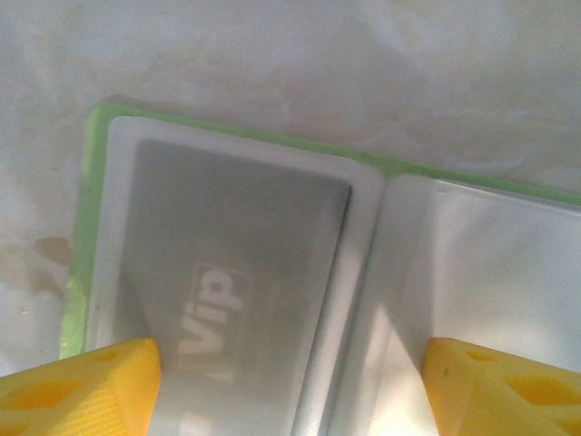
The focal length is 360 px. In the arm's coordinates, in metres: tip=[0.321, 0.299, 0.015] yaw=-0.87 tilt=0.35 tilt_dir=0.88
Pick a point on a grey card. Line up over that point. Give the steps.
Grey card: pixel (237, 263)
Spot straight below the gripper: (293, 356)
Error right in the picture ~ -0.014 m
Error up in the picture ~ 0.025 m
Picture right, in the arm's axes = (cos(yaw), sin(yaw)) = (cos(-0.87), sin(-0.87)) = (0.645, -0.764)
Picture up, in the arm's axes = (-sin(yaw), cos(yaw)) = (0.764, 0.645)
Move = error right * picture right + error up * picture up = -0.014 * (0.645, -0.764) + 0.025 * (0.764, 0.645) = (0.010, 0.027) m
Goal = tip + move = (0.321, 0.299) + (0.010, 0.027) = (0.331, 0.326) m
Distance to move = sqrt(0.010**2 + 0.027**2) = 0.029 m
Lined up to begin with (within 0.02 m)? 0.029 >= 0.02, so no
